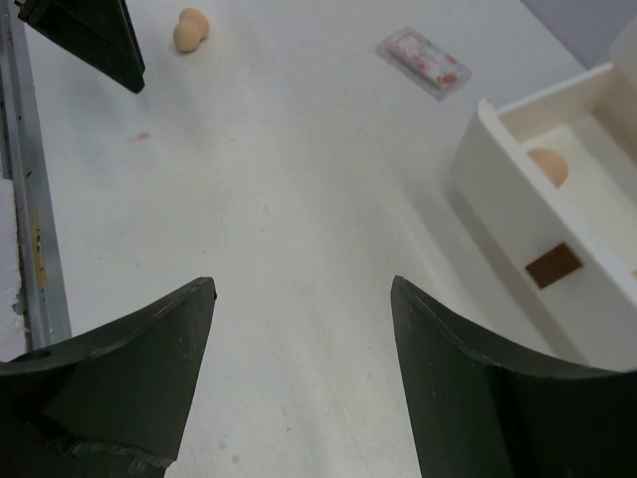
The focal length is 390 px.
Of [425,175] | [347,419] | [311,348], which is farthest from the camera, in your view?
[425,175]

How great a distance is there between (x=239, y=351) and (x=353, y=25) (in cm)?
47.2

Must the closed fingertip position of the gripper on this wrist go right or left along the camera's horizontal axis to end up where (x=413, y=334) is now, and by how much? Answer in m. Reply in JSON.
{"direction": "right", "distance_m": 0.035}

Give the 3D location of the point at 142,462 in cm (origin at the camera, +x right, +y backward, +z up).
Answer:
(-4.2, -9.1, -5.2)

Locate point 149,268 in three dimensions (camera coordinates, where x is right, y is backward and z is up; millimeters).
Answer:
(-167, -383, -23)

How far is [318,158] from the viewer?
0.449 m

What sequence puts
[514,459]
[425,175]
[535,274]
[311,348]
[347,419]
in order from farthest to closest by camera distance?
1. [425,175]
2. [311,348]
3. [347,419]
4. [535,274]
5. [514,459]

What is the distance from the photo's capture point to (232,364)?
348mm

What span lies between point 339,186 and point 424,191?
9.5cm

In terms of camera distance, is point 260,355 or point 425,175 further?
point 425,175

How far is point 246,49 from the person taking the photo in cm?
52.3

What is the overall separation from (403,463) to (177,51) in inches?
21.49

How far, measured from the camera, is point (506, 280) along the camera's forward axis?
39.5 centimetres

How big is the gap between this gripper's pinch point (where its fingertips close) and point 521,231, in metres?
0.221

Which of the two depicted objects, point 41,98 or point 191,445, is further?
point 41,98

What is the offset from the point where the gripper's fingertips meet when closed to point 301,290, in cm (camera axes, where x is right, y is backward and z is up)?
(-1.1, -23.1, -2.8)

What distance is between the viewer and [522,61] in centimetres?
53.7

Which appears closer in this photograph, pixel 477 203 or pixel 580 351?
pixel 580 351

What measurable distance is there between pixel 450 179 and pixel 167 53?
40.0 cm

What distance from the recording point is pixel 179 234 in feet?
1.315

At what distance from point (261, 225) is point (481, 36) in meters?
0.431

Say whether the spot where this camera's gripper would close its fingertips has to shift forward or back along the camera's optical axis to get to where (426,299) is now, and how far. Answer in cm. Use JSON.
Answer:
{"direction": "back", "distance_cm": 2.9}

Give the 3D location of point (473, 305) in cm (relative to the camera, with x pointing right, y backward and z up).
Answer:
(15.2, -38.2, -5.9)

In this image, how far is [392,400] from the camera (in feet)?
1.118

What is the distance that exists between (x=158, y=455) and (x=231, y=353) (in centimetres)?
25.8

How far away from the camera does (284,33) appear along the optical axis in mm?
540

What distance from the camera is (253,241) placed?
1.314 ft
